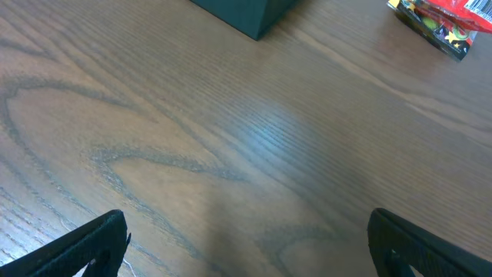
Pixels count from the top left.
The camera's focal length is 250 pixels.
What advance is still needed to bring the fingertips level with the red packet at (469, 12) in cm? Leave out the unit. Answer: 26.8
Give the horizontal offset in the image from the fingertips to the red packet at (469, 12). (in cm) Answer: right: 27.3
